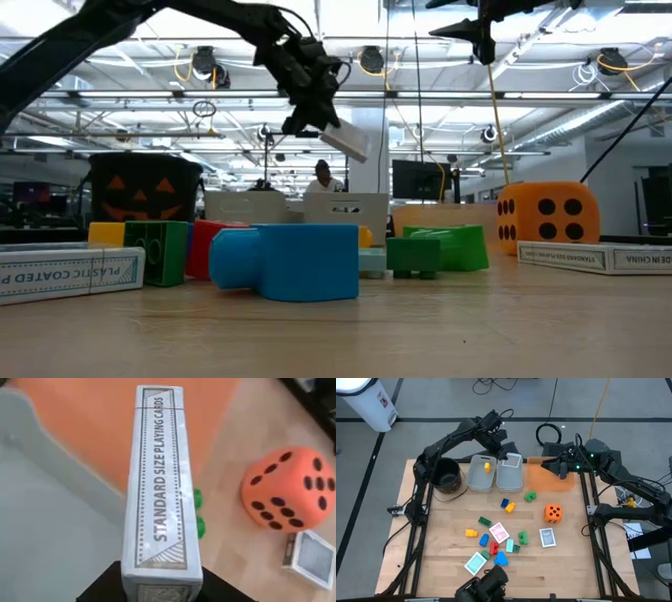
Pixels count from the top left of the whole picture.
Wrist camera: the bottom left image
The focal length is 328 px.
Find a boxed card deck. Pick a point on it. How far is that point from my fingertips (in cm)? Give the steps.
Where the fingertips would meet: at (153, 572), depth ≈ 11.0 cm
Boxed card deck: at (163, 490), depth ≈ 9.0 cm
Forward = object depth - fingertip depth = 9.0 - 11.0 = -2.0 cm
Right of the fingertips ≈ 0.1 cm
Down from the fingertips ≈ -2.6 cm
Total distance = √(forward² + right² + down²) = √((-2.0)² + 0.1² + (-2.6)²) = 3.3 cm
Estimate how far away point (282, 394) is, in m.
0.493
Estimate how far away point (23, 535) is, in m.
0.288
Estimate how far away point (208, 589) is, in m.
0.081
